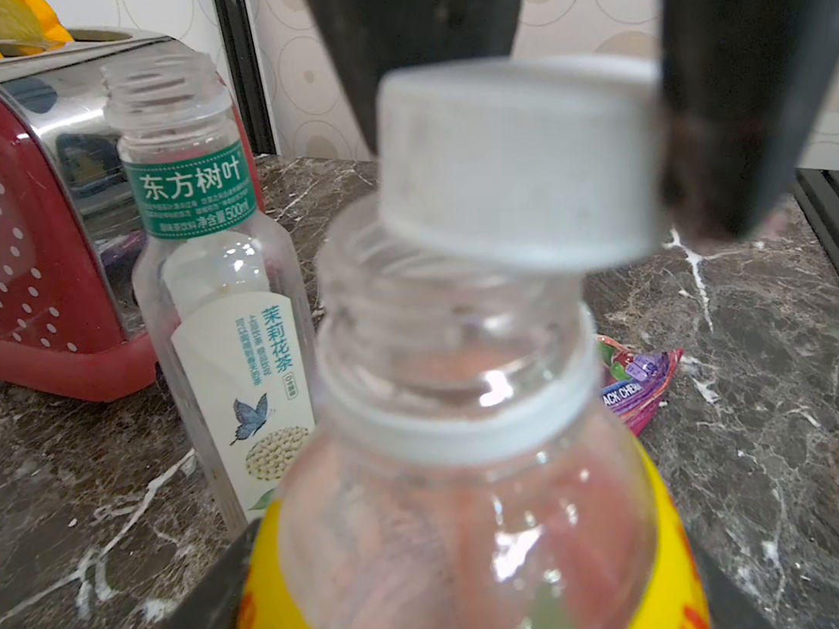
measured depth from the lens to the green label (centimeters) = 18
